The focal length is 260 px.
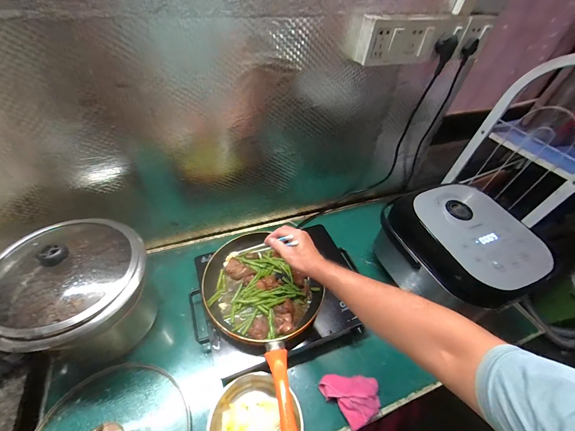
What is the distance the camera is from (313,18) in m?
0.54

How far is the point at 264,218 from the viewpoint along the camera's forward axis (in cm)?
92.3

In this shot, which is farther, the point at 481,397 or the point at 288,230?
the point at 288,230

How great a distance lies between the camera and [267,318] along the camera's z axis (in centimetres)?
59.6

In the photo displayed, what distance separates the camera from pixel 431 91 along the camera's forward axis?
31.31 inches

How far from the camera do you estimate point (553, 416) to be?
215mm

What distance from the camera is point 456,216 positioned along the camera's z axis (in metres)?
0.65

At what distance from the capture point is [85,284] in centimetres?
45.3

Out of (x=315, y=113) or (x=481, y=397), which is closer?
(x=481, y=397)

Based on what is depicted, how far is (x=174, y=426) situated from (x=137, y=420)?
0.233 feet

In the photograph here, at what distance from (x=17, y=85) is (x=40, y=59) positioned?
0.06 meters

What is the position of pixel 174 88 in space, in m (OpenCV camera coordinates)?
(-0.226, -0.253, 0.526)

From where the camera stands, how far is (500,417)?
9.86 inches

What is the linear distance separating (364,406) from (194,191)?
0.67 metres

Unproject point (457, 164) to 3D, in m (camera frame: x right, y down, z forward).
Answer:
(0.613, -0.184, 0.969)

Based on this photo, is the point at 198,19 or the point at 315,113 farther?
the point at 315,113

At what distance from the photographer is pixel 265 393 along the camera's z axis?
55.2 cm

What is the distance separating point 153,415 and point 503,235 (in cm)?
85.0

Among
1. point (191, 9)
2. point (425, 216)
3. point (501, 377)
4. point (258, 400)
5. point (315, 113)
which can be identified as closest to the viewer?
point (501, 377)

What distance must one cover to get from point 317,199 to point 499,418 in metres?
0.76

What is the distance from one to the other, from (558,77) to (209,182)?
1.09 m

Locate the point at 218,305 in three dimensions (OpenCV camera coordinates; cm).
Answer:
(-16.4, 21.4, 61.8)

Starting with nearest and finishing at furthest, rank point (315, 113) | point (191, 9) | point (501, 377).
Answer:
point (501, 377) → point (191, 9) → point (315, 113)
